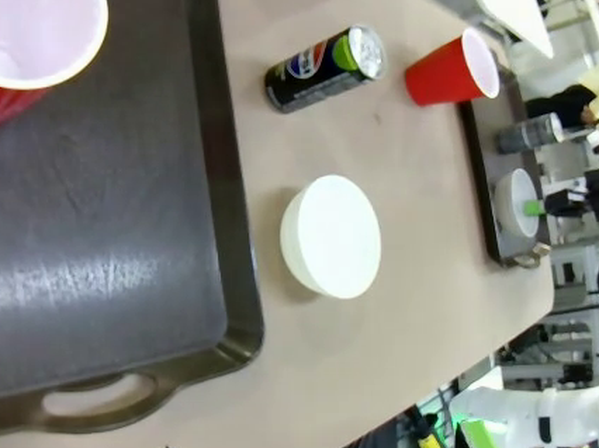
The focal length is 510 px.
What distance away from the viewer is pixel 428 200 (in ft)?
2.216

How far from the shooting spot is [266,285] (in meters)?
0.450

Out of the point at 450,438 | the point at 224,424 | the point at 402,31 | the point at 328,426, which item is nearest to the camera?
the point at 224,424

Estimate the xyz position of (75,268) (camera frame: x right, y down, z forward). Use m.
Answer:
(-0.153, 0.029, 0.325)

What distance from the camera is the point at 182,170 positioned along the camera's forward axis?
403mm

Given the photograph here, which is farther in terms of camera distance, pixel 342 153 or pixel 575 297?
pixel 575 297

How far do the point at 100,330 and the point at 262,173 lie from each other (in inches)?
8.26

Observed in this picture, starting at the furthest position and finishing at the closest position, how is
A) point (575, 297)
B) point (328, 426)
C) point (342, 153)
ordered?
point (575, 297), point (342, 153), point (328, 426)

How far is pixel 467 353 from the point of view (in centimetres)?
69.8

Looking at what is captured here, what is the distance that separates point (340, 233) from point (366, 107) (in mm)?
215

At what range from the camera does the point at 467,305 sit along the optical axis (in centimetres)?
71.6

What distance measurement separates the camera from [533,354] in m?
2.526

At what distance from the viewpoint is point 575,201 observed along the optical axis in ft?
2.507

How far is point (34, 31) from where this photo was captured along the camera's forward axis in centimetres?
28.7

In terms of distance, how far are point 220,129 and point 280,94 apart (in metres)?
0.092

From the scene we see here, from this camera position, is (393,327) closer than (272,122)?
No

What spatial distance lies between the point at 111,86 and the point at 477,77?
0.457 m

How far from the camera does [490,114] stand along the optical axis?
0.885 m

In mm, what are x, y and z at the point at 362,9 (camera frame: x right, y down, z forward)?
(84, -289, 642)

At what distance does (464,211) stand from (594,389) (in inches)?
17.83

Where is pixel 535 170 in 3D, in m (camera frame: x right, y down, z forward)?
(0.492, -0.116, 0.988)

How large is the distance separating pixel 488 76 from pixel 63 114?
536mm

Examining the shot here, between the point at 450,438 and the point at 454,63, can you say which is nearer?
the point at 454,63
